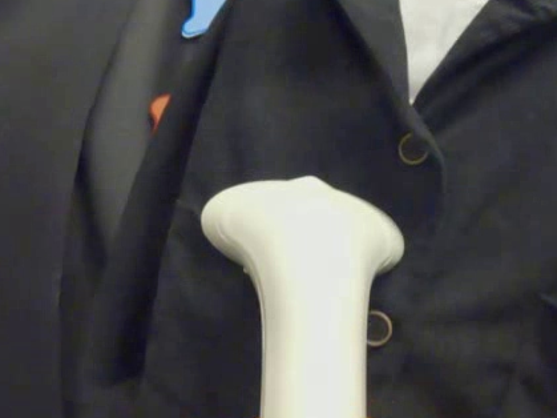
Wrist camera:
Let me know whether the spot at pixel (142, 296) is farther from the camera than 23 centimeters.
Yes.
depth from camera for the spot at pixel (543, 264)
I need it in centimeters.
Approximately 20.6 centimeters.
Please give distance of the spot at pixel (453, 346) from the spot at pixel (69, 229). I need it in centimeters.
Approximately 83.4 centimeters.
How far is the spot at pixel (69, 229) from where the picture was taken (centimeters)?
Approximately 84.2 centimeters.
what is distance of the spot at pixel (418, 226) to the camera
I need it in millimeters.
Approximately 237 millimeters.
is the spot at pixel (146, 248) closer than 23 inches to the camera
Yes.
